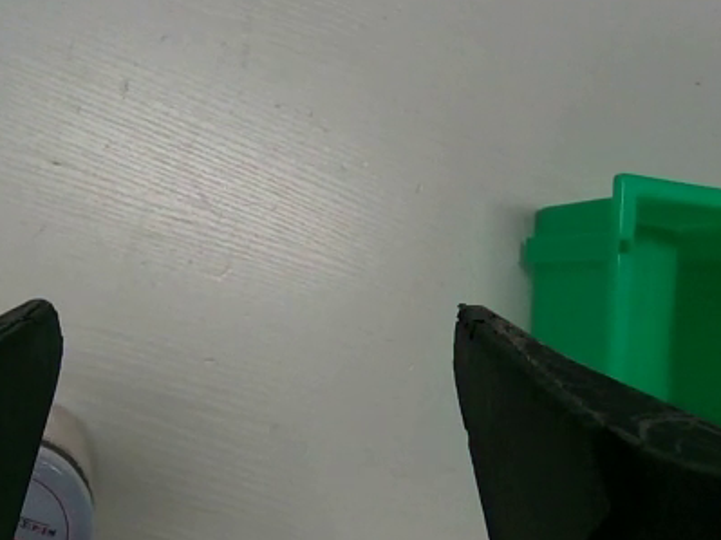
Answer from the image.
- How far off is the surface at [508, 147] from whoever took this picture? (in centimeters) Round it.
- 42 cm
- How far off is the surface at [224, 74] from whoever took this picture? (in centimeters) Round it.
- 36 cm
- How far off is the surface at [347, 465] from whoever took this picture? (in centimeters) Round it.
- 38 cm
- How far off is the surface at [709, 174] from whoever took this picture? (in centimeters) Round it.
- 47 cm
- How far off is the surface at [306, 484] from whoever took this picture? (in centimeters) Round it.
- 37 cm
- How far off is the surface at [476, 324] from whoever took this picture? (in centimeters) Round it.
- 14 cm
